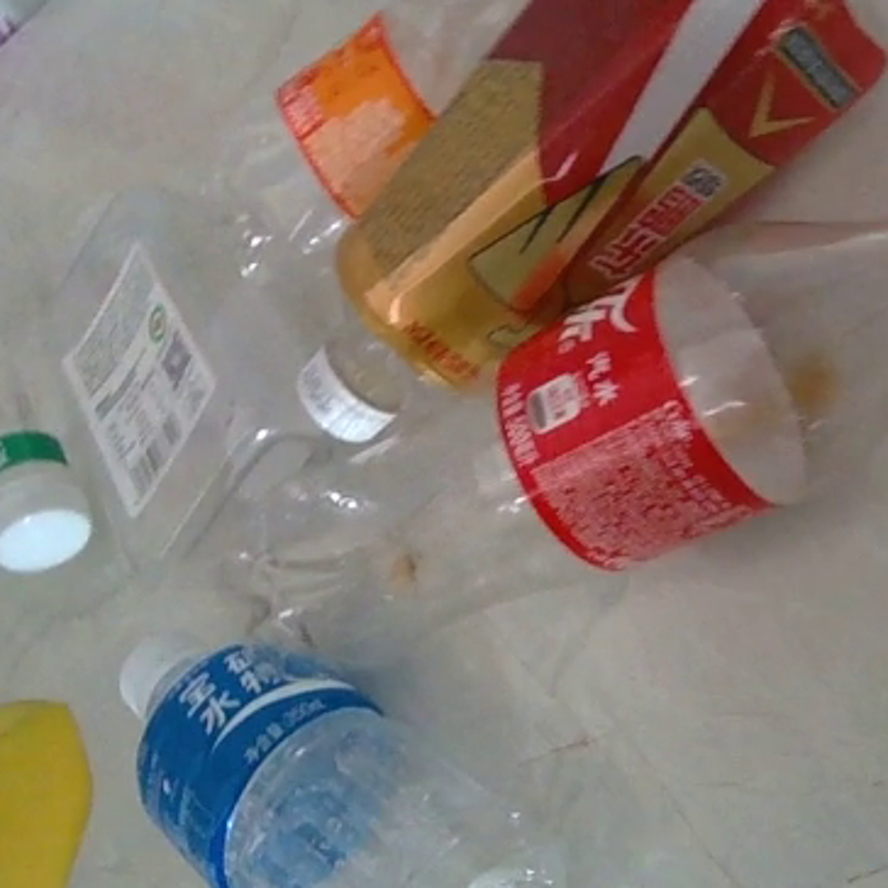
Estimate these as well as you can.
- i need the depth for the red-label bottle near (752, 408)
- 0.201 m.
- I'm aiming for the red-label bottle near (752, 408): left or right from here?
- Going by the photo, right.
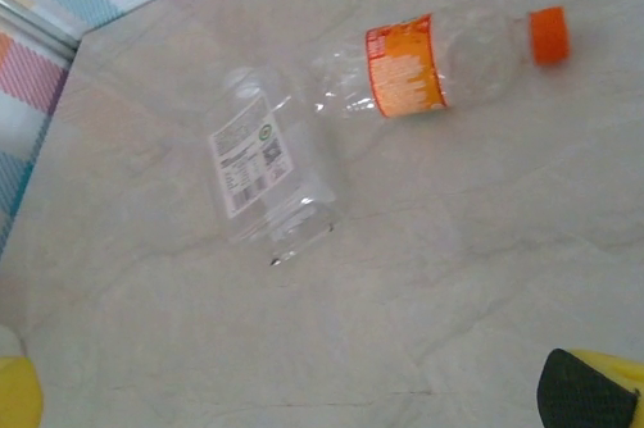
- i need the depth for the crushed orange-labelled bottle near (429, 71)
- 0.300 m.
- I'm aiming for the white label near (268, 169): left or right from here?
- Going by the photo, left.
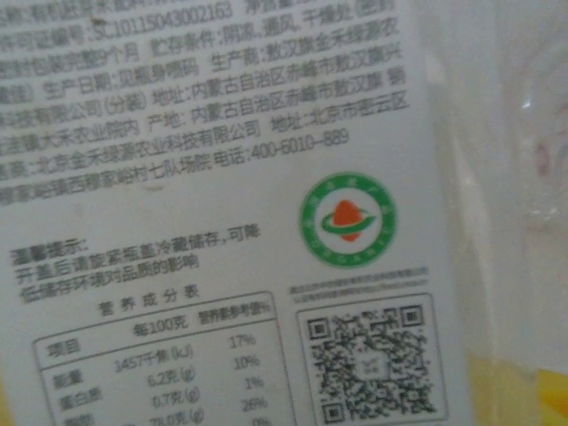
- i need the depth for the QR code near (373, 366)
- 0.050 m.
- I'm aiming for the round green emblem near (349, 219): left or right from here?
- Going by the photo, right.
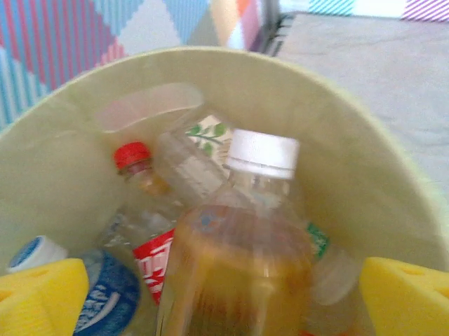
- i need the depth for the bin near (365, 176)
- 0.134 m.
- I'm aiming for the bin near (365, 176): left or right from here?
- Going by the photo, right.
